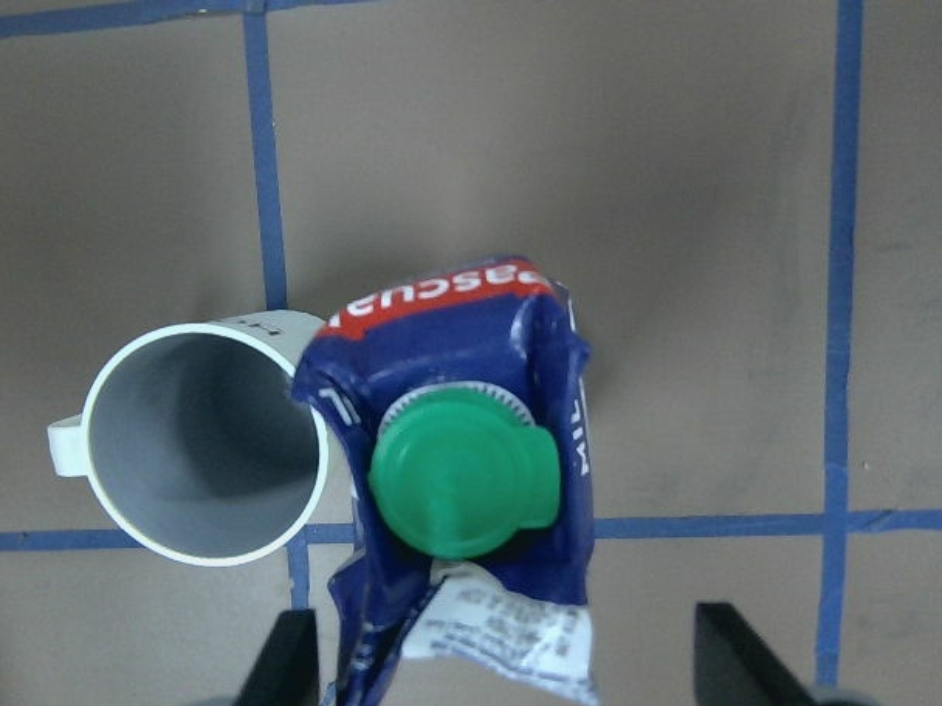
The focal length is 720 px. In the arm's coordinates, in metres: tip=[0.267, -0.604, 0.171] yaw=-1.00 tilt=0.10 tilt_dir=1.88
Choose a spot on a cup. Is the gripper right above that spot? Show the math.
Cup: pixel (192, 445)
Where the gripper would land: (511, 468)
Offset right in the picture ≈ -0.130 m
Offset up in the picture ≈ 0.018 m
Picture right, in the arm's axes = (cos(yaw), sin(yaw)) = (cos(-1.00), sin(-1.00)) = (0.540, -0.841)
Picture up, in the arm's axes = (-sin(yaw), cos(yaw)) = (0.841, 0.540)
Move = offset right · picture right + offset up · picture up = -0.130 · (0.540, -0.841) + 0.018 · (0.841, 0.540) = (-0.055, 0.119) m
Goal = tip + move = (0.267, -0.604) + (-0.055, 0.119) = (0.212, -0.485) m
Distance to move = √((-0.055)² + 0.119²) = 0.131 m
Lined up (within 0.02 m)? 0.131 ≥ 0.02, so no
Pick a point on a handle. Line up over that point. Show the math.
Handle: pixel (68, 448)
Where the gripper would land: (511, 468)
Offset right in the picture ≈ -0.150 m
Offset up in the picture ≈ 0.026 m
Picture right, in the arm's axes = (cos(yaw), sin(yaw)) = (cos(-1.00), sin(-1.00)) = (0.540, -0.841)
Picture up, in the arm's axes = (-sin(yaw), cos(yaw)) = (0.841, 0.540)
Move = offset right · picture right + offset up · picture up = -0.150 · (0.540, -0.841) + 0.026 · (0.841, 0.540) = (-0.059, 0.140) m
Goal = tip + move = (0.267, -0.604) + (-0.059, 0.140) = (0.208, -0.464) m
Distance to move = √((-0.059)² + 0.140²) = 0.152 m
Lined up before moving (within 0.02 m)? 0.152 ≥ 0.02, so no
